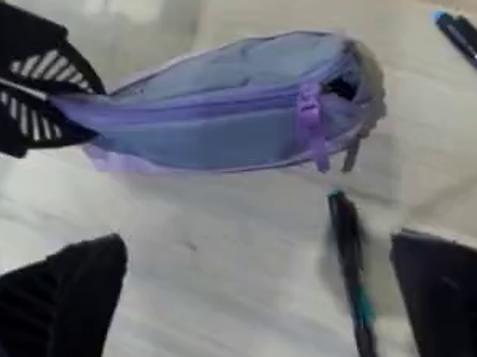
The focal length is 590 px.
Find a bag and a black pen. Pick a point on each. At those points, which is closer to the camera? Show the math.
Bag: pixel (268, 103), depth ≈ 33.0 cm
Black pen: pixel (456, 26), depth ≈ 37.1 cm
Depths: 33.0 < 37.1
Answer: bag
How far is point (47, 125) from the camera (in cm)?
37.5
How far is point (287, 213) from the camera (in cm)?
42.2
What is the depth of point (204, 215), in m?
0.44
